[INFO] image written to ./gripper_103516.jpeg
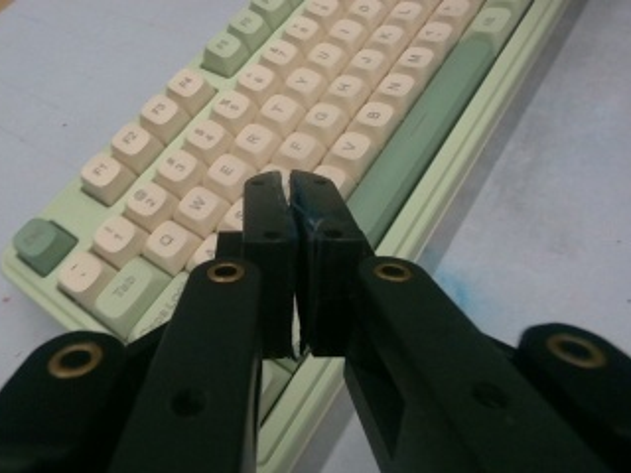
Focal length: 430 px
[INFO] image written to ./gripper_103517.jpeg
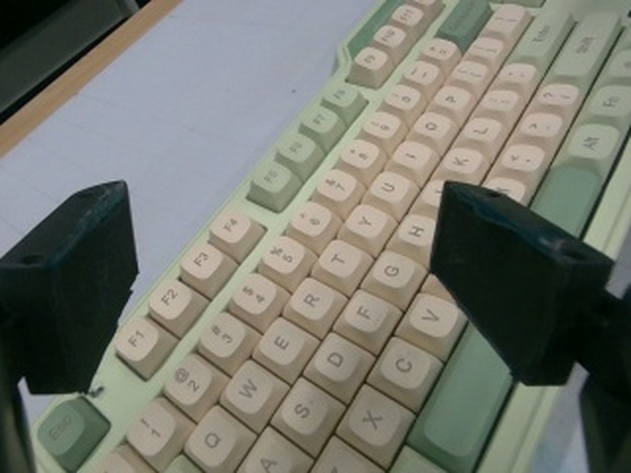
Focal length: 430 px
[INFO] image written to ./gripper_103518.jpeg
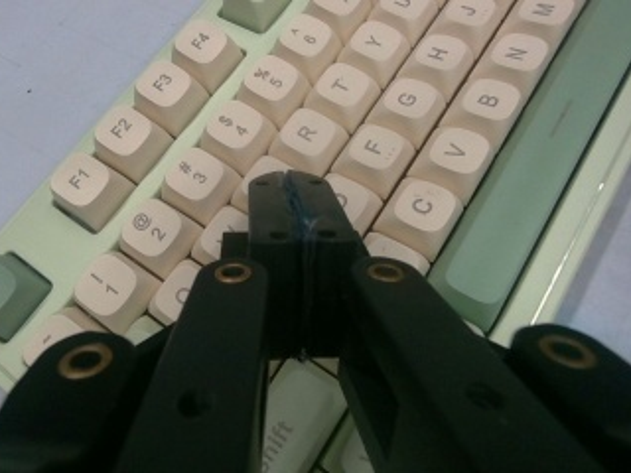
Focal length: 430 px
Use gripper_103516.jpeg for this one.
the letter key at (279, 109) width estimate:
1.6 cm
